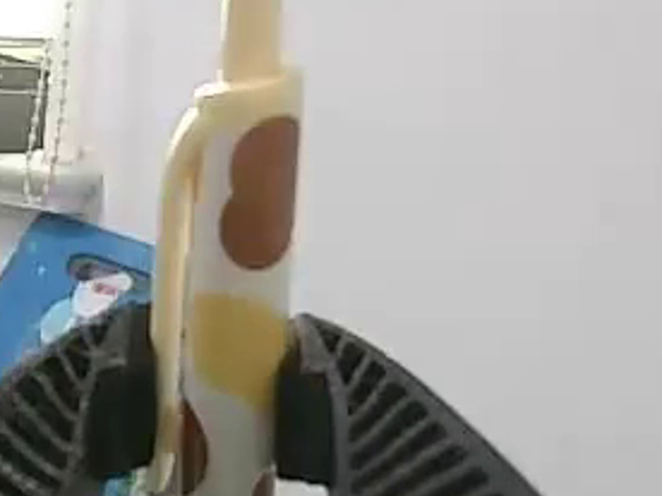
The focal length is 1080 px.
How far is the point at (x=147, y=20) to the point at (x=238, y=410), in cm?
66.4 cm

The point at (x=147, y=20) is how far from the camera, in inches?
29.3 in

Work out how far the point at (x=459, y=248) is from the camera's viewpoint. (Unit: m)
0.616 m

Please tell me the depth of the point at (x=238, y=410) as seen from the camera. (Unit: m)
0.117 m

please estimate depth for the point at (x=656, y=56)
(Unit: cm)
55.4 cm

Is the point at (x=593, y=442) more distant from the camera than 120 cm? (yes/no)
no

